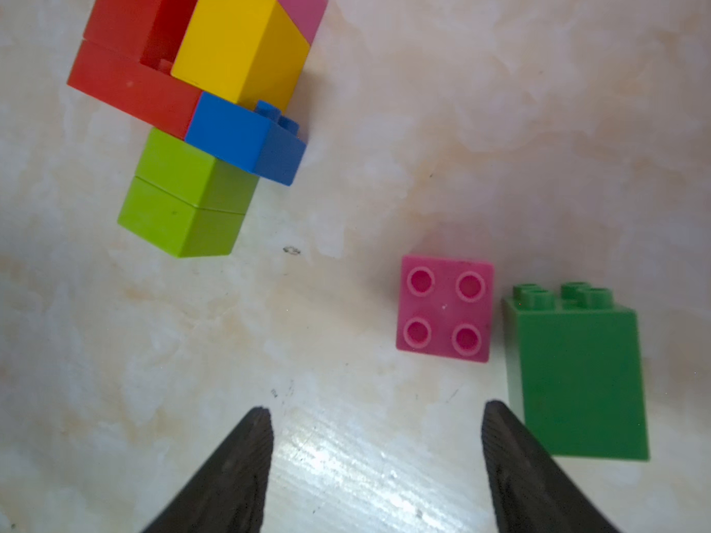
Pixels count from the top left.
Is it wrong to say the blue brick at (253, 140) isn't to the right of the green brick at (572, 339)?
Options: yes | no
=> no
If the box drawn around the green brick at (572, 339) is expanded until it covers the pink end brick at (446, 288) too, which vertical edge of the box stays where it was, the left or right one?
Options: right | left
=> right
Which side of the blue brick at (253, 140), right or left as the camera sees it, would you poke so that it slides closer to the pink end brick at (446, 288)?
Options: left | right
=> left
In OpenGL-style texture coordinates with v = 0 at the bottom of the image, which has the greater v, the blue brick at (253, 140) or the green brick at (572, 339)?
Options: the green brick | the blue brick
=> the blue brick
